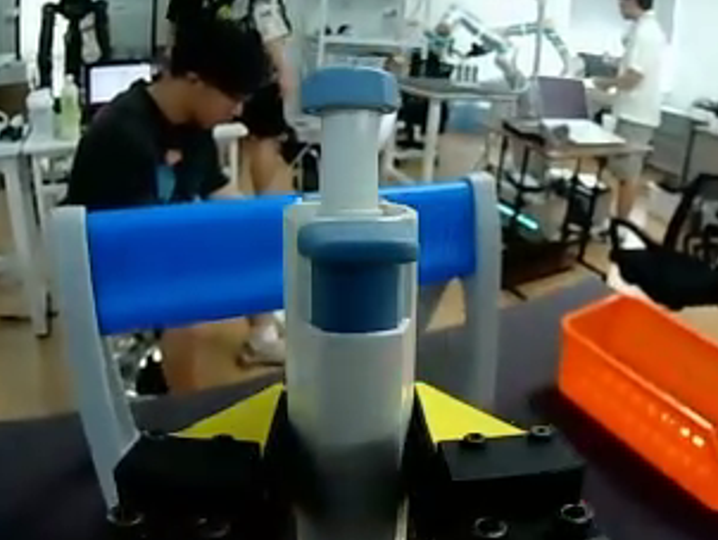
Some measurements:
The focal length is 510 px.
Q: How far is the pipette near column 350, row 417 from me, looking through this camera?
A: Roughly 3.2 inches
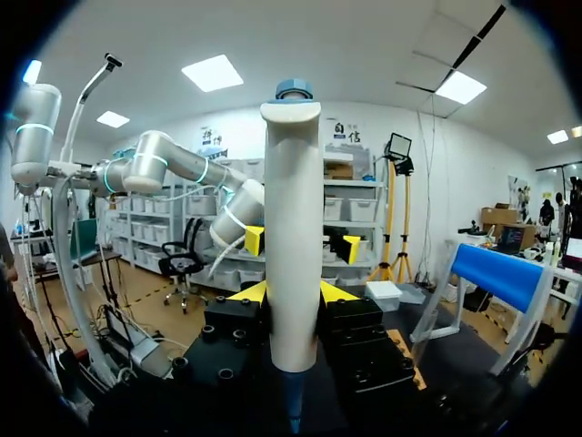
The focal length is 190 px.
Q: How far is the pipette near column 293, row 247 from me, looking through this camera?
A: Roughly 3.0 inches
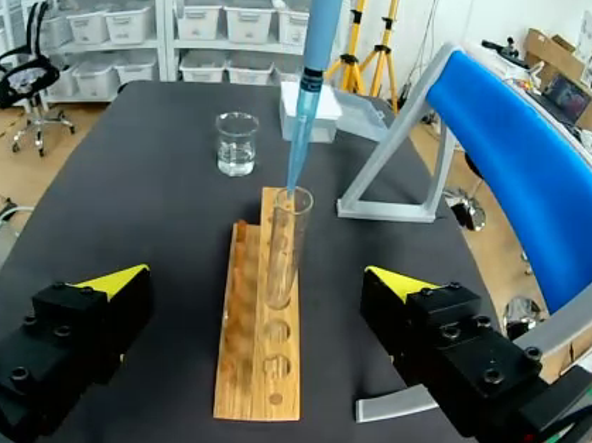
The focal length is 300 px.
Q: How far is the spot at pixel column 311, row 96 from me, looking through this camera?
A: Roughly 4.2 inches
